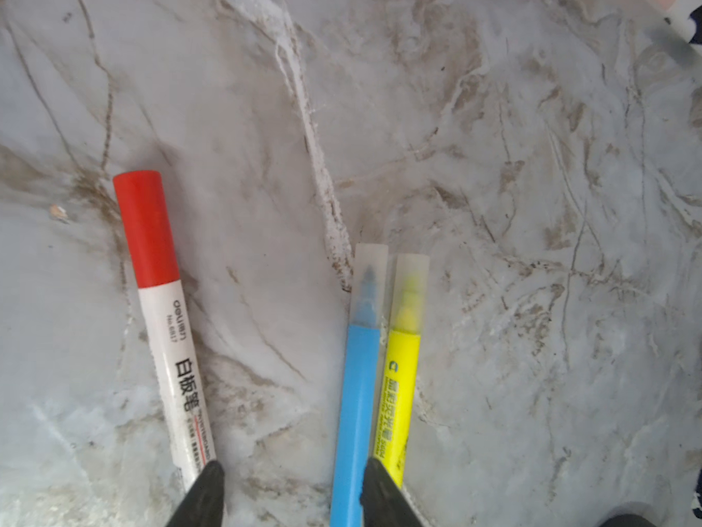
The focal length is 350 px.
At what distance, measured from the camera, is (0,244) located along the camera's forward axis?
0.104m

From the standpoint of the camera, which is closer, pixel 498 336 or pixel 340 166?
pixel 340 166

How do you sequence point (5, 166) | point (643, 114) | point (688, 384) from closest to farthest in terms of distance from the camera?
point (5, 166) → point (643, 114) → point (688, 384)

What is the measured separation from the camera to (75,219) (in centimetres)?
11.5

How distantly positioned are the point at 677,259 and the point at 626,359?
3.11 inches

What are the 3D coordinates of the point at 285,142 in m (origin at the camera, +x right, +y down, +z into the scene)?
(-0.030, -0.049, 0.152)

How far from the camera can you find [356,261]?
0.165m

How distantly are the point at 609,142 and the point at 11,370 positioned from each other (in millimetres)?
332

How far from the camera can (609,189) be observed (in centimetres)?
25.2

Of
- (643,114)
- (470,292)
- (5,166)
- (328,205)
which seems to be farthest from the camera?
(643,114)

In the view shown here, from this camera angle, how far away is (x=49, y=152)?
0.364 ft

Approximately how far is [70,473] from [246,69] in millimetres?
166

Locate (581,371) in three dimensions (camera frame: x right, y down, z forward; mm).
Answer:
(144, 65, 248)

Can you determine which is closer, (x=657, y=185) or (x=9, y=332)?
(x=9, y=332)

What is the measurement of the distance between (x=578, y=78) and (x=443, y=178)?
0.370 ft

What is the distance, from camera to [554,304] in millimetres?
234

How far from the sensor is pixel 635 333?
0.891 ft

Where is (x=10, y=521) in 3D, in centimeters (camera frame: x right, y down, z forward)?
(-12.6, 9.0, 10.6)

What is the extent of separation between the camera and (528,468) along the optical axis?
0.231 m

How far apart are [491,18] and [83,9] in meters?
0.192

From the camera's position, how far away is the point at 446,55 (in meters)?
0.190

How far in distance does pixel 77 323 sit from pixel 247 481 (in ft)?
0.314

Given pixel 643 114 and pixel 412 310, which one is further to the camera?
pixel 643 114
